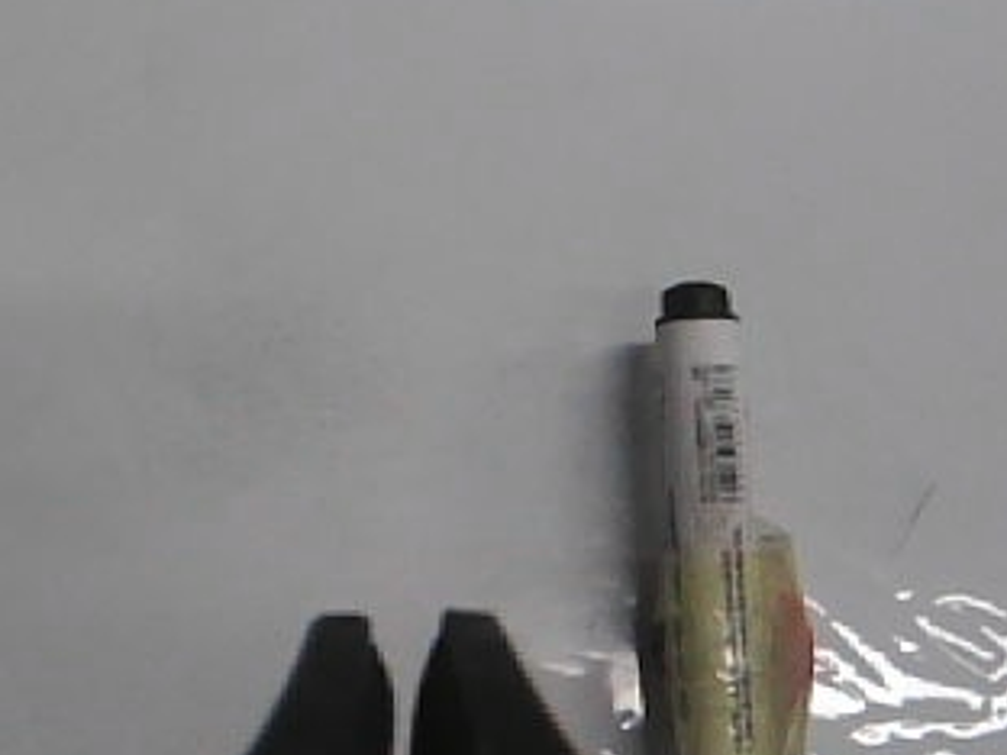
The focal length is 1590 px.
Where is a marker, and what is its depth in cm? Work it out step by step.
Position in the image: (708, 566)
Edges: (663, 614), (753, 609)
Size in pixels = sqrt((753 - 663)^2 + (614 - 609)^2) = 90 px
Physical size ≈ 1.6 cm
Distance from the camera = focal length * physical size / size in pixels = 1590 * 1.6 / 90 = 28.3 cm
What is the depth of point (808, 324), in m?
0.318
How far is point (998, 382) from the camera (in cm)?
31.7
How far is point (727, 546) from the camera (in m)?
0.288
